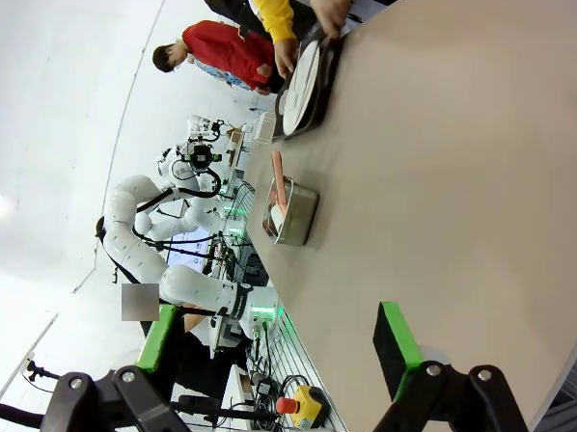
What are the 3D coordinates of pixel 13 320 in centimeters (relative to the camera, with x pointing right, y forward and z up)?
(-313.7, 297.3, -118.8)

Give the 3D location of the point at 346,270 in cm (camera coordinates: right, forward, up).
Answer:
(8.1, 47.6, -7.6)

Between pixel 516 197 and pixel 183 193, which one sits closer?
pixel 516 197

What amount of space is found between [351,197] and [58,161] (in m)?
4.533

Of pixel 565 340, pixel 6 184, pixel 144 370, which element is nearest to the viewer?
pixel 144 370

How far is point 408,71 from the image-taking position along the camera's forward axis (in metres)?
0.433

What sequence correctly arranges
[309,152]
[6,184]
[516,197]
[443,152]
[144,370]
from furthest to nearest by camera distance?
[6,184]
[309,152]
[443,152]
[516,197]
[144,370]

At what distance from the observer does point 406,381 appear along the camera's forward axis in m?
0.092

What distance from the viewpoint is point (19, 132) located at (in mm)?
3526

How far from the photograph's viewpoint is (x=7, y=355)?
98.39 inches

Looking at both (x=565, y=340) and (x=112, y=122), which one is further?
(x=112, y=122)

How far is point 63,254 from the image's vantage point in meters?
4.074

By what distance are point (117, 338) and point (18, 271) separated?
1903 mm

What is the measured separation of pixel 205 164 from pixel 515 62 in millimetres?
1212

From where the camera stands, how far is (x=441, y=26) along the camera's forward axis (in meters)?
0.370

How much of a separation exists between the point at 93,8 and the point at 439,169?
482.6 cm

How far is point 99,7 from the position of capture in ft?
11.227

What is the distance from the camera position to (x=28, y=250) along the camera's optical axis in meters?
3.895

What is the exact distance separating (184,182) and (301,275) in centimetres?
88.2

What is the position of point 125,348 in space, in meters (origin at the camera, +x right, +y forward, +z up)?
(-1.911, 3.587, -1.555)

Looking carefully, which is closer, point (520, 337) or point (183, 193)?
point (520, 337)

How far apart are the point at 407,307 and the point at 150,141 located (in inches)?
169.68

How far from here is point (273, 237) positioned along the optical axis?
70.8cm
